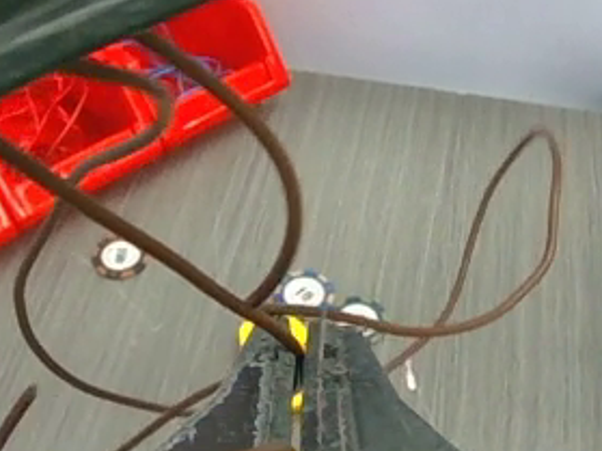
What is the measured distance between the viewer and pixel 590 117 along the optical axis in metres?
0.758

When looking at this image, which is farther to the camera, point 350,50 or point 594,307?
point 350,50

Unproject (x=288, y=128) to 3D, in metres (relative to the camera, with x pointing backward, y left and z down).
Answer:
(-0.748, 0.010, -0.077)

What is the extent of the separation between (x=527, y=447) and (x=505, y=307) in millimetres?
105

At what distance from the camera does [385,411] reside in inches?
4.11

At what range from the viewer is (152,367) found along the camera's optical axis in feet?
1.959

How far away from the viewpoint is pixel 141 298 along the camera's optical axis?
63.5 centimetres

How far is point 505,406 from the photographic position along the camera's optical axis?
0.575m

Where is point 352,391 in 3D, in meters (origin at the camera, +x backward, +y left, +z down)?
(-0.110, -0.006, 0.020)

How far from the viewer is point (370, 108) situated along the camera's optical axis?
76.4 cm

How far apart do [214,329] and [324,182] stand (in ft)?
0.510

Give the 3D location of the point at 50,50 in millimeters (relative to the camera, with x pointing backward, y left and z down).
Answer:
(-69, 18, -13)

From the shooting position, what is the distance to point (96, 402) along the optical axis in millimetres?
580

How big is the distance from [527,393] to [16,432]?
12.40 inches

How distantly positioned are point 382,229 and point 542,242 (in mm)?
115

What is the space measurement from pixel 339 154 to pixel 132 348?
228 millimetres

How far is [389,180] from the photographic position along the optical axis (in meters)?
0.710

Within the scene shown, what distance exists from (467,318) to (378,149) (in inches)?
6.75

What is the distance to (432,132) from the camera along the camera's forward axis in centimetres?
74.5
